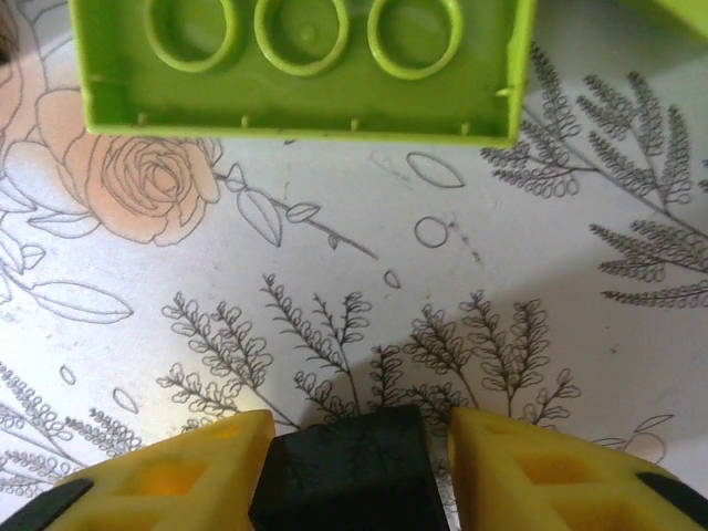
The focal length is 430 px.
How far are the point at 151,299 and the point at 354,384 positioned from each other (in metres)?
0.045

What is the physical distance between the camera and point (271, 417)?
86mm

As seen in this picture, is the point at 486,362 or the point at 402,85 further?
the point at 486,362

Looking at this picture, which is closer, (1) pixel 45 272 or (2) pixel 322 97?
(2) pixel 322 97

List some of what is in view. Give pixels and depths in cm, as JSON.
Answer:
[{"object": "small brick", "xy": [345, 476], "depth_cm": 7.3}]

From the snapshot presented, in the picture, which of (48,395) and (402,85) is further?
(48,395)

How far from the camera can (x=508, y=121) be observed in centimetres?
6.3

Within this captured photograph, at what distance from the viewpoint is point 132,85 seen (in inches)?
2.55

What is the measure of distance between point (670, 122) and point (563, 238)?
0.026 m

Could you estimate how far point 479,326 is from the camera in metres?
0.086

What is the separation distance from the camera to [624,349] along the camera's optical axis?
8.7 cm

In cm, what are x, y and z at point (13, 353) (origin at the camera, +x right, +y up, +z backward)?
(-7.3, -1.9, -9.1)

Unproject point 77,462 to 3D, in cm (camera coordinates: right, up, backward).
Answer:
(-6.5, -4.6, -9.9)

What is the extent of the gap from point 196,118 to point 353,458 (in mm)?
63

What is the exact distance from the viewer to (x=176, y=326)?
8.8 cm

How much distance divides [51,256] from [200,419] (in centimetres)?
4.5

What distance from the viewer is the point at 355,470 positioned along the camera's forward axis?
7.4 centimetres

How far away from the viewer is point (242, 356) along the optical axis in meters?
0.089
